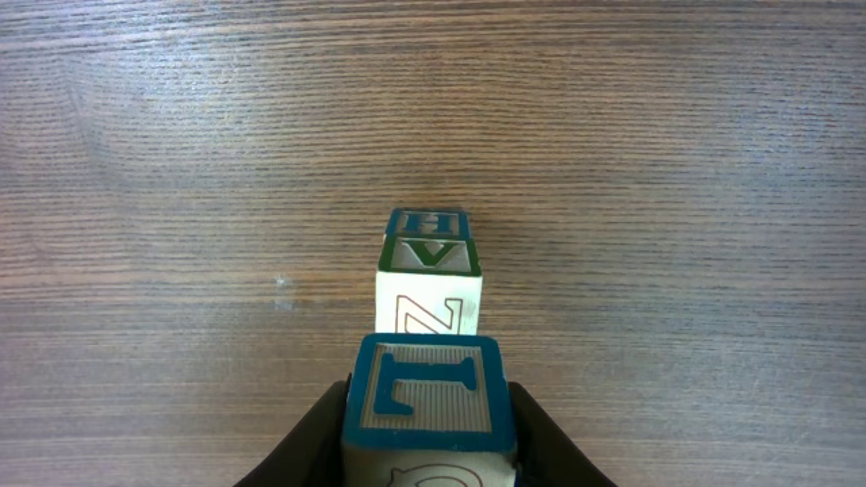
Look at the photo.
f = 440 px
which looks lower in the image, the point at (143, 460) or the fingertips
In the image, the point at (143, 460) appears lower than the fingertips.

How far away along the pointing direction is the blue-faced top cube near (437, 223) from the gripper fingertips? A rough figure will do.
The blue-faced top cube near (437, 223): 0.07 meters.

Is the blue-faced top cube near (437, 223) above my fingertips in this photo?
Yes.

